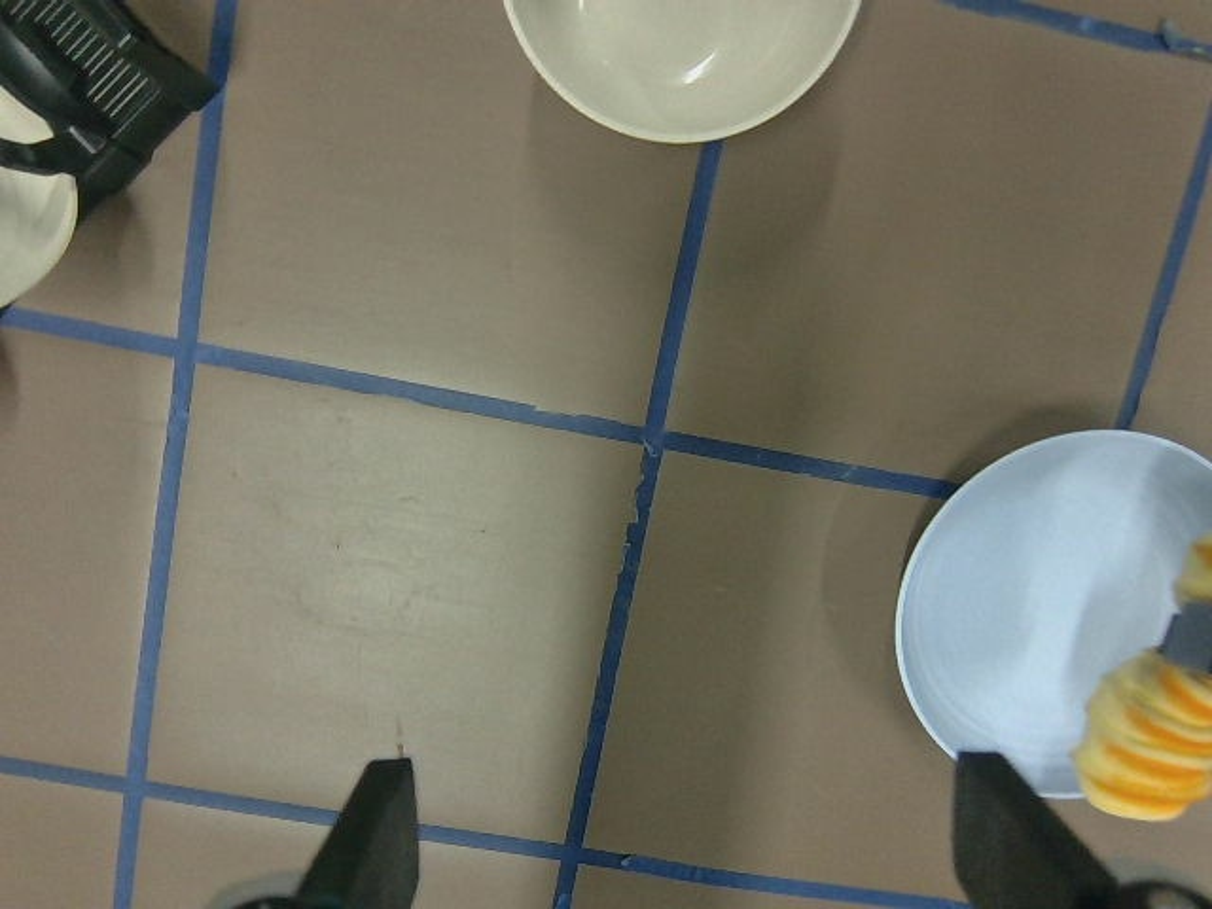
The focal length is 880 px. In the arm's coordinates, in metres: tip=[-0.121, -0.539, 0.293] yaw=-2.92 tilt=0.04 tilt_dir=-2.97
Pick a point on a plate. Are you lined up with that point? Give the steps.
Plate: pixel (1042, 576)
Where the gripper would land: (615, 501)
Gap right in the image ≈ 0.230 m
Gap up in the image ≈ -0.048 m
Image right, in the arm's axes = (cos(yaw), sin(yaw)) = (cos(-2.92), sin(-2.92)) = (-0.976, -0.220)
Image up, in the arm's axes = (-sin(yaw), cos(yaw)) = (0.220, -0.976)
Move = gap right · image right + gap up · image up = 0.230 · (-0.976, -0.220) + (-0.048) · (0.220, -0.976) = (-0.235, -0.004) m
Goal = tip + move = (-0.121, -0.539) + (-0.235, -0.004) = (-0.356, -0.543) m
Distance to move = √((-0.235)² + (-0.004)²) = 0.235 m
Lined up (within 0.02 m)? 0.235 ≥ 0.02, so no
